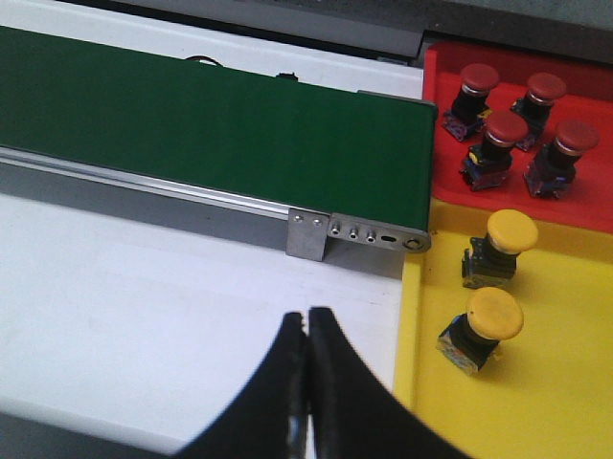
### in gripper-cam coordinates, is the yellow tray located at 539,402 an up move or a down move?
down

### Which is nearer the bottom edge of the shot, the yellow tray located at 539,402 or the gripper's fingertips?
the yellow tray located at 539,402

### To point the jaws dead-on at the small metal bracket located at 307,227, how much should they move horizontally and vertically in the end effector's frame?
left: 0.001 m, down: 0.071 m

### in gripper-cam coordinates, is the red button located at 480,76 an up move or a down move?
up

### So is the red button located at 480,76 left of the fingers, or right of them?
right

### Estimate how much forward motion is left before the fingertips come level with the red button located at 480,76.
roughly 0.391 m

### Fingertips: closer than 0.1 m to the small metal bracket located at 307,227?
no

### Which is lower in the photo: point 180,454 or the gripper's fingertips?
point 180,454

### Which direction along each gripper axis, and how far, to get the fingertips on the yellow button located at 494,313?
right: 0.125 m, down: 0.102 m, forward: 0.181 m

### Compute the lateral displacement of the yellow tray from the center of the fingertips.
right: 0.176 m

